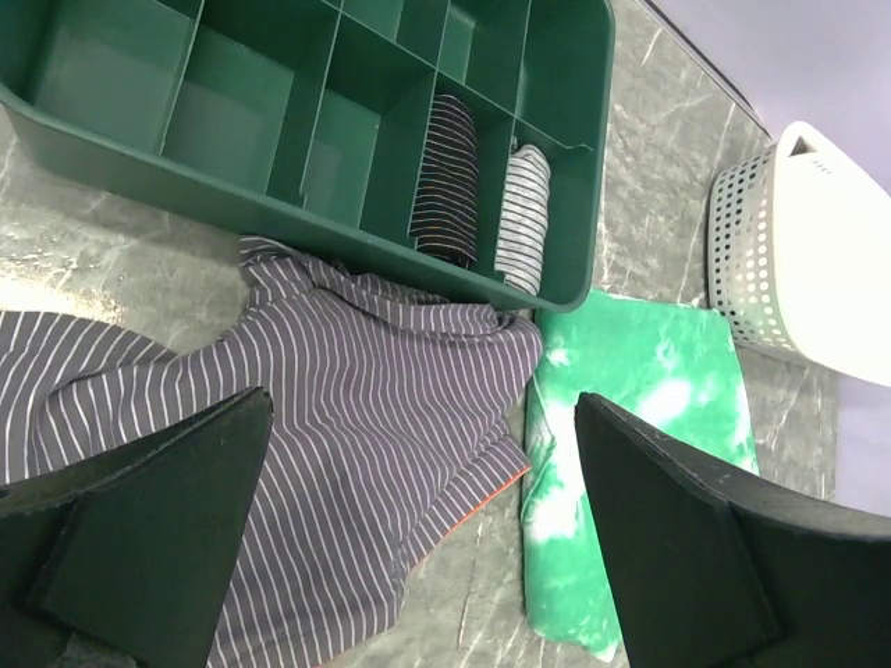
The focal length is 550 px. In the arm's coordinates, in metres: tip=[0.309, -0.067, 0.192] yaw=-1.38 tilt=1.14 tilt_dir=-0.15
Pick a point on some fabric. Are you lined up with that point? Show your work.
Fabric: at (391, 382)
Where the gripper would land, going straight down: (238, 408)
Gap right in the picture ≈ 0.094 m
Gap up in the picture ≈ 0.019 m
Picture right, in the arm's axes = (cos(yaw), sin(yaw)) = (cos(-1.38), sin(-1.38)) = (0.190, -0.982)
Picture up, in the arm's axes = (-sin(yaw), cos(yaw)) = (0.982, 0.190)
Move = gap right × picture right + gap up × picture up = 0.094 × (0.190, -0.982) + 0.019 × (0.982, 0.190) = (0.037, -0.089) m
New position = tip + move = (0.309, -0.067) + (0.037, -0.089) = (0.346, -0.156) m
Distance to move = √(0.037² + (-0.089)²) = 0.096 m
Lined up (within 0.02 m)? 0.096 ≥ 0.02, so no
